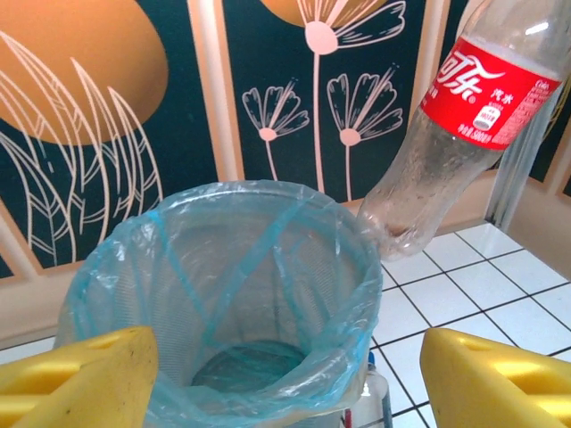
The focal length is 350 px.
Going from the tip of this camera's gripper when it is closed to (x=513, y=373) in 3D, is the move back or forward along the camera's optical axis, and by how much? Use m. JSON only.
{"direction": "back", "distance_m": 0.024}

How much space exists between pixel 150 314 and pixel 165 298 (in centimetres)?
2.8

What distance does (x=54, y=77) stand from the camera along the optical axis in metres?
0.439

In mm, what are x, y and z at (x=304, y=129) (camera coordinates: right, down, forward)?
(34, -142, 581)

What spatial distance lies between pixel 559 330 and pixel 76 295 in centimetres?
67.8

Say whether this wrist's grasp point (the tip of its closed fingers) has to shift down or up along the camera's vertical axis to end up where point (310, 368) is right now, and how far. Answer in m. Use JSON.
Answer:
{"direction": "down", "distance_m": 0.064}

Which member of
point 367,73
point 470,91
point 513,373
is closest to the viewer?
point 513,373

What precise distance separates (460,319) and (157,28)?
24.80 inches

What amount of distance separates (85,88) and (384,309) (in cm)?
56.6

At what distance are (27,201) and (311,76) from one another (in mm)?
460

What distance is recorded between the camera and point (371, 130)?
621 mm

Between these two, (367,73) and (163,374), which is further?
(367,73)

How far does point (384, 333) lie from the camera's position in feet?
1.872

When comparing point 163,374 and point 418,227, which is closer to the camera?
point 163,374

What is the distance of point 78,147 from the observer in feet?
1.614

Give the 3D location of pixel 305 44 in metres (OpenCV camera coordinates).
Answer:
(0.031, -0.249, 0.508)

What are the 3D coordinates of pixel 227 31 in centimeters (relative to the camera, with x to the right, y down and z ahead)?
(-7.6, -24.7, 46.9)

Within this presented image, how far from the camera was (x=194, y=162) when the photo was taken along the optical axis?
556mm

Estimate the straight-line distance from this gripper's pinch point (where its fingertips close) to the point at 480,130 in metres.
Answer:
0.177

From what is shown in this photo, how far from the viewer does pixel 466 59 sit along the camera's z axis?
19.6 cm

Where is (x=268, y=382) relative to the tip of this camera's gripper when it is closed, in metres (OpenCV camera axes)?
(-0.024, 0.204, 0.410)

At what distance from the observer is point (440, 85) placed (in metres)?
0.213

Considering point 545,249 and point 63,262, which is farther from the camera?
point 545,249

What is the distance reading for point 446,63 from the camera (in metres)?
0.212

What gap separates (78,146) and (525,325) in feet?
2.421

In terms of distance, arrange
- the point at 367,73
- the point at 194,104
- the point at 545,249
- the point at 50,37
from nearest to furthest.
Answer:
the point at 50,37 → the point at 194,104 → the point at 367,73 → the point at 545,249

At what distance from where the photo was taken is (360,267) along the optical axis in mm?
315
